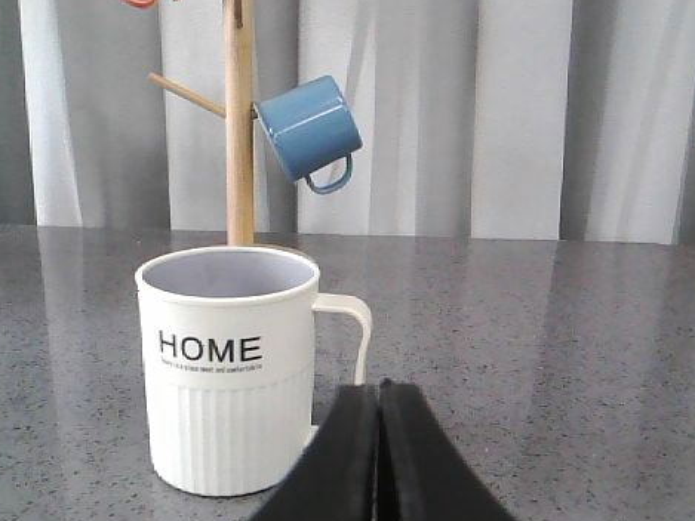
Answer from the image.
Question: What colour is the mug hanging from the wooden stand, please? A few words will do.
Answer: Blue

Question: Work out which of the point at 334,339 and the point at 338,45 is closer to the camera. Use a full sentence.
Answer: Of the point at 334,339 and the point at 338,45, the one in front from the camera's view is the point at 334,339.

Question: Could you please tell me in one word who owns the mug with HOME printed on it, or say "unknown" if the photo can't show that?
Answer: Unknown

Question: how much behind the point at 474,329 is the point at 602,56
Use a full sentence.
Answer: The point at 602,56 is more remote from the camera than the point at 474,329 by 7.8 in.

Question: how far away is the cup at pixel 228,367 from the camera in this shot
Use a full sentence.
Answer: The estimated depth of the cup at pixel 228,367 from the camera is 12.3 in.

Question: Please tell me the depth of the point at 351,395 as seen from the camera. Use a full sentence.
Answer: The estimated depth of the point at 351,395 from the camera is 4.2 in.

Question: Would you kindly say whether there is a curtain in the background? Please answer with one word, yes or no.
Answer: Yes

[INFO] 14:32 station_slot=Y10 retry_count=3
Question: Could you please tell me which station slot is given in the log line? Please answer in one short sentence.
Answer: The station slot is Y10.

